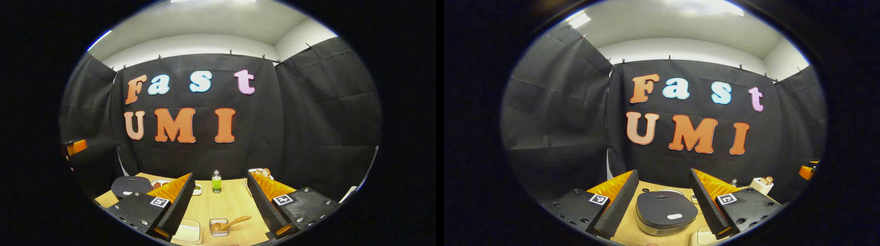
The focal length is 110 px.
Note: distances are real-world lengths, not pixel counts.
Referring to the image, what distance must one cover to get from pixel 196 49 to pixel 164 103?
0.810 m

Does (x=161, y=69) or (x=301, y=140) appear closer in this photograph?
(x=301, y=140)

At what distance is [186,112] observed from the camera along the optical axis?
88.1 centimetres

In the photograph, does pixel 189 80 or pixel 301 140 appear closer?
pixel 301 140

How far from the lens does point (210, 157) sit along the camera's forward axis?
2.947ft

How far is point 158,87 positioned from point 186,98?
0.331 metres

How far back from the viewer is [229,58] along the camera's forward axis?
36.22 inches

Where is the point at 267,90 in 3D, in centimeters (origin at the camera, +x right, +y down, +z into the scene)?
(47.5, -39.3, 94.2)

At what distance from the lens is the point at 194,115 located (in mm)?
889

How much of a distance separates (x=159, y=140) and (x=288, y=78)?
4.741 ft

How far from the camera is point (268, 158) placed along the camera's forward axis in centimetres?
92.6

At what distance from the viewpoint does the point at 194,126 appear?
89.0 cm

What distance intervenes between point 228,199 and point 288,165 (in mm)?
671

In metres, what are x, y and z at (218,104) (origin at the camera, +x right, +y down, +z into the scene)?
(-0.010, -0.202, 0.906)

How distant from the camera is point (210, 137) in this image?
899 mm

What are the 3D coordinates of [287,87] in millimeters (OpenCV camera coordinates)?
(699, -443, 893)

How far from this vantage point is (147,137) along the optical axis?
2.856 ft

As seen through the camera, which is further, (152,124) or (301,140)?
(152,124)

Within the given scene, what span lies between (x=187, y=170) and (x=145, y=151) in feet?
1.565

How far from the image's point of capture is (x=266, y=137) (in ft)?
3.041

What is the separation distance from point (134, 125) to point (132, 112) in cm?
16.1
